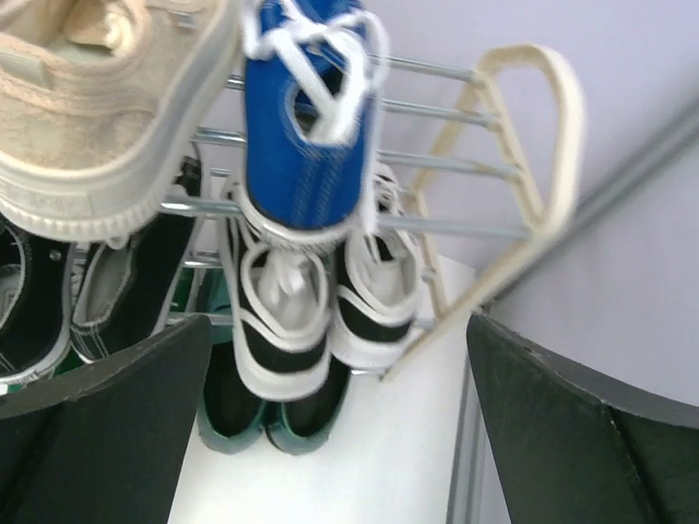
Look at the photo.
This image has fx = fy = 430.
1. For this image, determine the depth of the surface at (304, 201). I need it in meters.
0.212
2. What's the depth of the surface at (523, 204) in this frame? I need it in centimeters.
31.3
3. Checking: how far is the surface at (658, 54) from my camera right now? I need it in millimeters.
407
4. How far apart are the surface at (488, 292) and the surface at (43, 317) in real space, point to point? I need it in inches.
13.3
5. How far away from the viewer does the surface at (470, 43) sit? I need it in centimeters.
44.4
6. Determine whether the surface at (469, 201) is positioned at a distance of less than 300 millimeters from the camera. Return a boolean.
false
